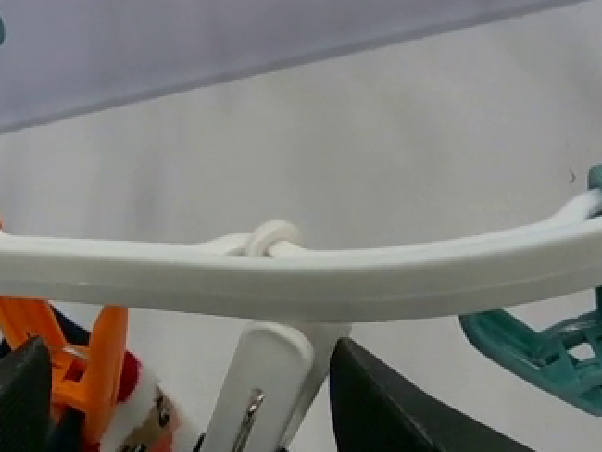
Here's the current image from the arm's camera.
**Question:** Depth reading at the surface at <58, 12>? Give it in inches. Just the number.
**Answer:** 25.5

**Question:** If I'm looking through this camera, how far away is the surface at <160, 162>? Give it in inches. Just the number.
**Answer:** 25.2

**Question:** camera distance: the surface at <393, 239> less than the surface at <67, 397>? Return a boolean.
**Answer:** False

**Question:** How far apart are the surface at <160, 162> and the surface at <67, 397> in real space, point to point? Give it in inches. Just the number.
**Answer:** 19.2

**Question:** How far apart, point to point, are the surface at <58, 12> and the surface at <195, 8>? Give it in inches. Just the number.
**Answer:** 4.9

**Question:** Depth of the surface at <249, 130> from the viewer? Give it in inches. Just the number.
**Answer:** 25.5

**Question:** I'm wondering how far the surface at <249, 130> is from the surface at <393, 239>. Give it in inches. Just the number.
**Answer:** 7.0

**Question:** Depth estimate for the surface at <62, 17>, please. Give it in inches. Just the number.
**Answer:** 25.6

